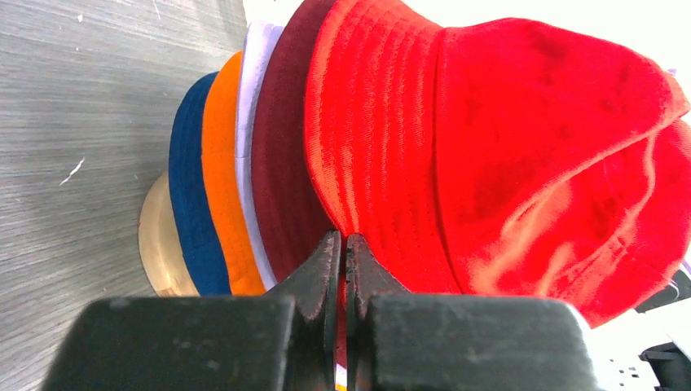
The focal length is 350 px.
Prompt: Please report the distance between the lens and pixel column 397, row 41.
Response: 6.2 in from the camera.

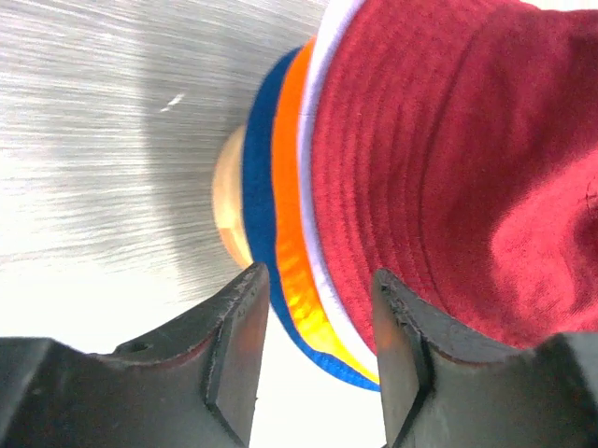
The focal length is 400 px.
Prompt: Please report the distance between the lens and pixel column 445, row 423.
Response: 2.4 in from the camera.

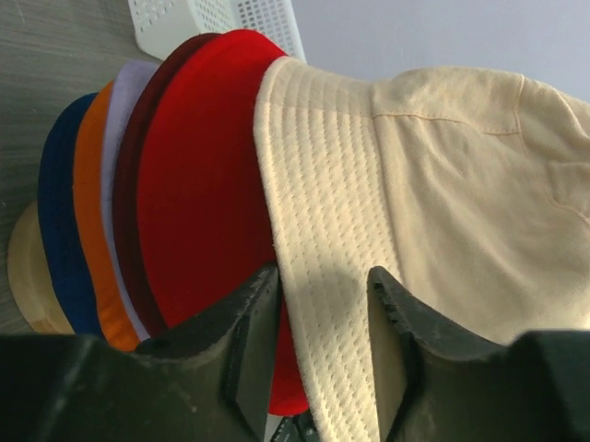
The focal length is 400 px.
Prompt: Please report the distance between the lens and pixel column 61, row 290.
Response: 10.1 in from the camera.

